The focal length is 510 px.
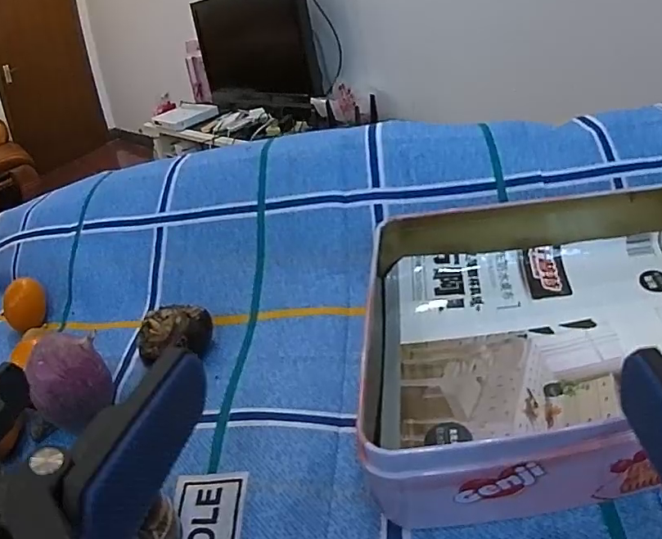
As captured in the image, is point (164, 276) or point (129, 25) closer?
point (164, 276)

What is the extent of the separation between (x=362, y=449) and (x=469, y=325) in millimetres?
116

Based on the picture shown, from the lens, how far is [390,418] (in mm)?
209

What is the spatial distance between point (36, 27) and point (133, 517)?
4709 mm

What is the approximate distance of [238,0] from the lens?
175.8 centimetres

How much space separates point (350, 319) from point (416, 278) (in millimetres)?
42

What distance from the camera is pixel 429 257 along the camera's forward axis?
0.276 meters

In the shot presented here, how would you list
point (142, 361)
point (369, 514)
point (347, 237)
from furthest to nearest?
point (347, 237)
point (142, 361)
point (369, 514)

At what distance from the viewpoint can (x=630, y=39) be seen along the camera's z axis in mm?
954

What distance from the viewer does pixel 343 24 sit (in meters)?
1.623

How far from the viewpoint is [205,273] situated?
0.322 meters

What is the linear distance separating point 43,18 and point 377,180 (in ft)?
14.967

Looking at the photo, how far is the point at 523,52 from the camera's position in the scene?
3.931 feet

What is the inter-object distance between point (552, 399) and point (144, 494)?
0.170 m

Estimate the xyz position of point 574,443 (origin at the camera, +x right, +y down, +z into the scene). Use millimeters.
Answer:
(70, 54, 131)

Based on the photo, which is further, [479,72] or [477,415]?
[479,72]

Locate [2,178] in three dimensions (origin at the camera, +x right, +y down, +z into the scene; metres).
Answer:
(-2.219, -0.515, 2.780)

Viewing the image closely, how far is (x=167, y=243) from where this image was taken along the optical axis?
33.9 cm

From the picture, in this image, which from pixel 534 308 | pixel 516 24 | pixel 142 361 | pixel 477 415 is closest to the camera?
pixel 477 415

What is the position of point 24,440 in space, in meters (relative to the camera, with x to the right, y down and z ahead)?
(-0.174, 0.098, 0.231)

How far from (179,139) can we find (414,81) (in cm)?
124.2

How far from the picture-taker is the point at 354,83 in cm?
172.8

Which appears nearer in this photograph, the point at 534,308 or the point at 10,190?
the point at 534,308
